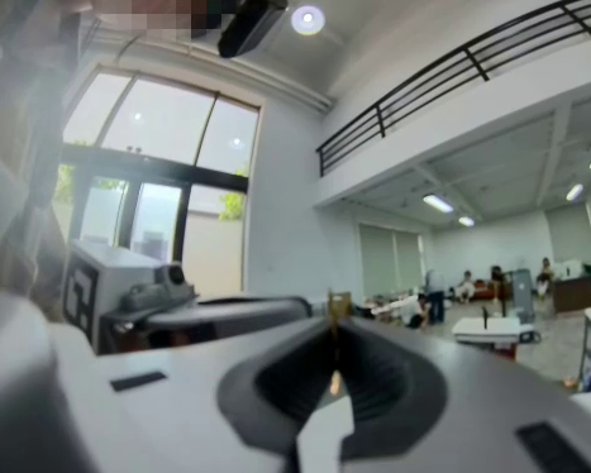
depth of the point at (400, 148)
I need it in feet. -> 6.5ft from the camera.
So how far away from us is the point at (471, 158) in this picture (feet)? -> It's 6.3ft away.
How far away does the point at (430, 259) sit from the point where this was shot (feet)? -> Close to 18.7ft.
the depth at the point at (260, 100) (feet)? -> 11.7ft from the camera.
